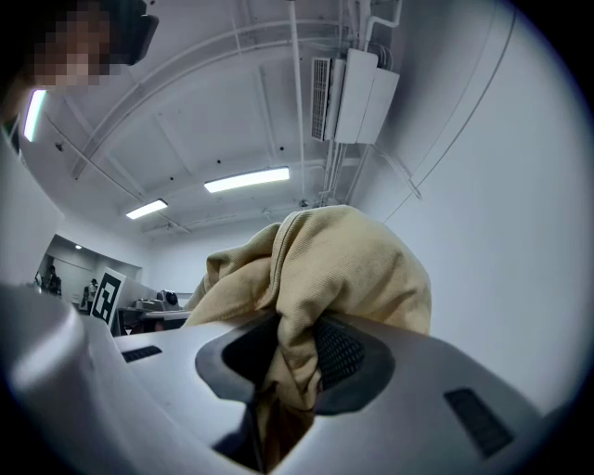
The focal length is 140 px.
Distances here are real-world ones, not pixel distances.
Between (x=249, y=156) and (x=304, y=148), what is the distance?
0.876m

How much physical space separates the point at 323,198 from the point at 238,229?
1.983 metres

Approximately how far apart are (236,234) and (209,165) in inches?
60.71

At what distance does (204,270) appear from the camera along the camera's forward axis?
2.801 meters

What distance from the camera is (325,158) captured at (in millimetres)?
1947

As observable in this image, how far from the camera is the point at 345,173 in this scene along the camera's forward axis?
2257mm

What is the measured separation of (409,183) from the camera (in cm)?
116.4

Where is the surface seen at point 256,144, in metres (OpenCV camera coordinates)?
(-0.580, -1.442, 1.798)

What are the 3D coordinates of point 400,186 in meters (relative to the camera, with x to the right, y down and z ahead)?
(1.193, -0.632, 1.320)

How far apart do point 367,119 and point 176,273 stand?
178.54 inches

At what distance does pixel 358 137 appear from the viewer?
1.291 meters

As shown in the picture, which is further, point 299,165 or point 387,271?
point 299,165

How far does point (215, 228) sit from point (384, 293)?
11.923 ft

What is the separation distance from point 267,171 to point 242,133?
0.752 metres

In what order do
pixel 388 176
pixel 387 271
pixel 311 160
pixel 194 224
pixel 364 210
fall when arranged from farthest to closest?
pixel 194 224
pixel 364 210
pixel 311 160
pixel 388 176
pixel 387 271

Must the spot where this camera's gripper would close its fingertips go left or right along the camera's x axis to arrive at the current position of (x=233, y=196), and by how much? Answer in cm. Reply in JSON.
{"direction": "left", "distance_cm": 124.1}

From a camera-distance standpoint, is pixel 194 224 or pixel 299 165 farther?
pixel 194 224

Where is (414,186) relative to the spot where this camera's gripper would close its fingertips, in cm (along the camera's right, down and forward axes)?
(121.3, -60.7, 101.6)

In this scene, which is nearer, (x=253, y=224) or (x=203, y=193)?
(x=203, y=193)

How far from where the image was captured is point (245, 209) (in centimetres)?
276.2

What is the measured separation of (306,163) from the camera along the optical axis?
196.9 centimetres

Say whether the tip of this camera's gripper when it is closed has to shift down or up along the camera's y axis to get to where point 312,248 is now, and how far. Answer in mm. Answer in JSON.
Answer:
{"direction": "up", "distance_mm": 48}

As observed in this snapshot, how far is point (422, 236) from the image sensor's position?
3.630 ft

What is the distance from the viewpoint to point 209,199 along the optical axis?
2.558m

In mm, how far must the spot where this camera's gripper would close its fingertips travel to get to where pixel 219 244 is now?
3348

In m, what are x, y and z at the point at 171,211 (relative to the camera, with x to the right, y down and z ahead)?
(-2.881, -0.681, 2.582)

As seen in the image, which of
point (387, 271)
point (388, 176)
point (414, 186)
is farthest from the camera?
point (388, 176)
